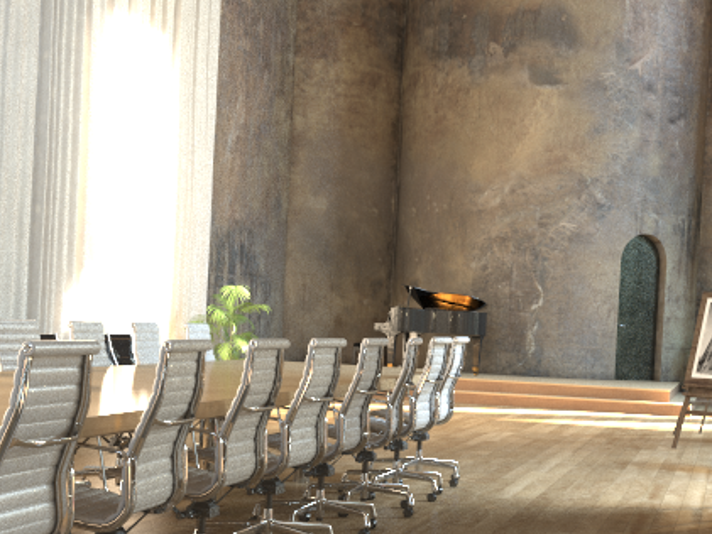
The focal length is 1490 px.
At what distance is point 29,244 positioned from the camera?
15.1 metres

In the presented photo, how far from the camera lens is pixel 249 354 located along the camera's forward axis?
5.70 meters

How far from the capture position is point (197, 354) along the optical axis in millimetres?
5169

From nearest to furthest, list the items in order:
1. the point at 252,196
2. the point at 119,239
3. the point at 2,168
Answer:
1. the point at 2,168
2. the point at 119,239
3. the point at 252,196

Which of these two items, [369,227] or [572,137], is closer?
[572,137]

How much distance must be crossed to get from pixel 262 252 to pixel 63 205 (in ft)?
24.1

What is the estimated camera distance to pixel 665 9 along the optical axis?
2323 centimetres

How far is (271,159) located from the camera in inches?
910

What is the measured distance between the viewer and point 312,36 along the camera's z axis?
79.4ft

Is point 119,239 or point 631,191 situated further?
point 631,191

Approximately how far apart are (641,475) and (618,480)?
21.2 inches

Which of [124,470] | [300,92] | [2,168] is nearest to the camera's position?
[124,470]

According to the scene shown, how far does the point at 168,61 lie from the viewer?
60.9 feet

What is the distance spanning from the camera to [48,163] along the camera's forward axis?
15.4 metres

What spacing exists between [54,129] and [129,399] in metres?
10.1

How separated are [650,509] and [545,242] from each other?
13692 mm

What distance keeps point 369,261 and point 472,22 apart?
4.23 metres

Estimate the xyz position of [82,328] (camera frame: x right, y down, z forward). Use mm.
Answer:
(-1607, 366, 8744)

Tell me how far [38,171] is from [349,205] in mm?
9753

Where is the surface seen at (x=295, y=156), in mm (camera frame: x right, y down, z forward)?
(-976, -1765, 24104)

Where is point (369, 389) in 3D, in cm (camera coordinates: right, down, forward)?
(7, 65, 784)

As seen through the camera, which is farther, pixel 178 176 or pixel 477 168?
pixel 477 168

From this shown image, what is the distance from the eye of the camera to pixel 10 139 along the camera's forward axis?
47.9 ft
